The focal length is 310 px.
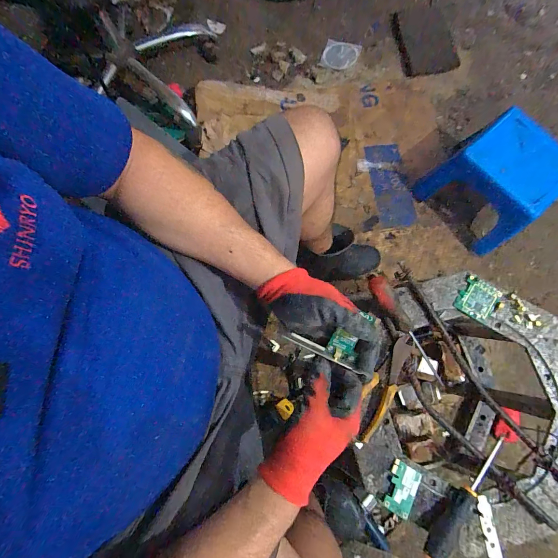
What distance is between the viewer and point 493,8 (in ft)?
3.598

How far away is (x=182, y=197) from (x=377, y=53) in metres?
1.061

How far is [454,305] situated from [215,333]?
0.403m

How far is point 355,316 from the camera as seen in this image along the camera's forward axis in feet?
1.109

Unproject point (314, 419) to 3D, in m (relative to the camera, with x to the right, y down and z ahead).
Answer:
(0.039, 0.154, 0.335)

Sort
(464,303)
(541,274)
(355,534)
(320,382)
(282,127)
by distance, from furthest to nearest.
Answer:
(541,274), (355,534), (464,303), (282,127), (320,382)

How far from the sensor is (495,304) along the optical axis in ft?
1.688

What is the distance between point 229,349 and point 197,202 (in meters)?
0.190

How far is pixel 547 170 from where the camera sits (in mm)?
746

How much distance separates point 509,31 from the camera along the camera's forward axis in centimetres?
108.5

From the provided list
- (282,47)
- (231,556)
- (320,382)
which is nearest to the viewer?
(231,556)

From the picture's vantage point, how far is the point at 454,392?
804 millimetres

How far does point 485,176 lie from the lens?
0.782 m

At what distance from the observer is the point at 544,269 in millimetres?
938

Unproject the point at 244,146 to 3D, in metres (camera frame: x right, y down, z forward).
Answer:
(-0.046, -0.179, 0.410)

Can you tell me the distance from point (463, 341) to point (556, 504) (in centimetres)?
42.0

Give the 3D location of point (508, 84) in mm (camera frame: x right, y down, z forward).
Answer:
(778, -660, 1034)

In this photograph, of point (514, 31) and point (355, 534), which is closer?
point (355, 534)

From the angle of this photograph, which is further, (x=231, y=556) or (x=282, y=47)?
(x=282, y=47)

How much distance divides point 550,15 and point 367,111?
30.94 inches

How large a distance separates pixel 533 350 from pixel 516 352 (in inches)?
16.00

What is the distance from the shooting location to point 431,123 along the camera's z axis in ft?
3.279
